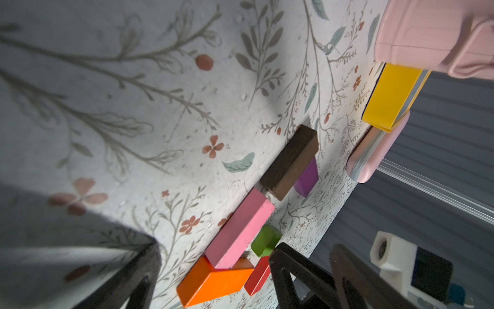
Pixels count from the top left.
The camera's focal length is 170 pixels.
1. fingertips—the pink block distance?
~3.6 centimeters.
